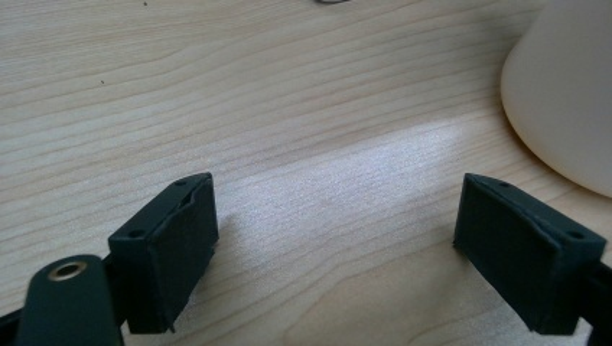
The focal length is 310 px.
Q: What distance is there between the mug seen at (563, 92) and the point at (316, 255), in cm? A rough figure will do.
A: 9 centimetres
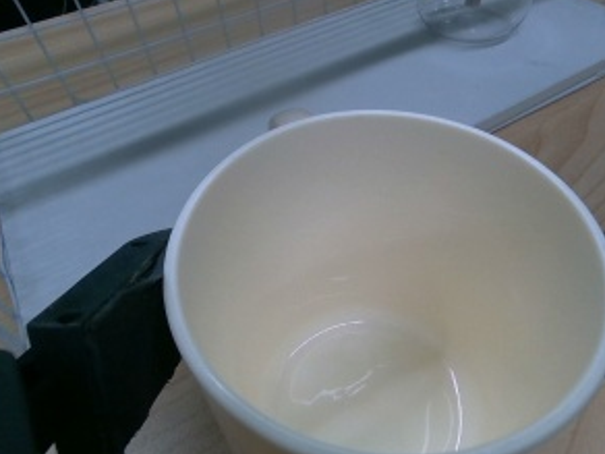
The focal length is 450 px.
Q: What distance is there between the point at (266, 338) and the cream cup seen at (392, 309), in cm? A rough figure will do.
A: 4 centimetres
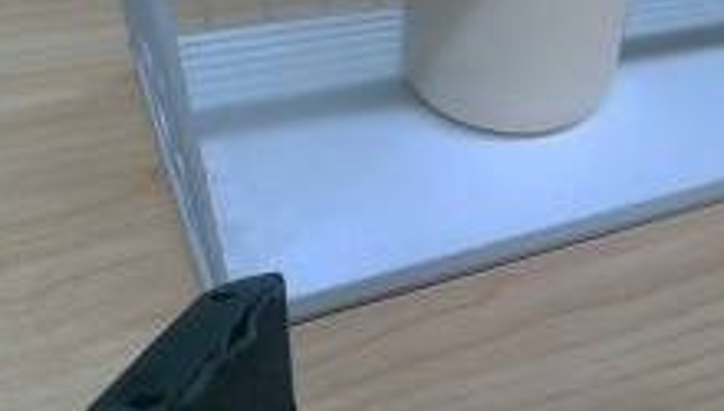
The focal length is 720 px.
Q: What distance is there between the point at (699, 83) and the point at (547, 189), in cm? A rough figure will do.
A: 10 centimetres
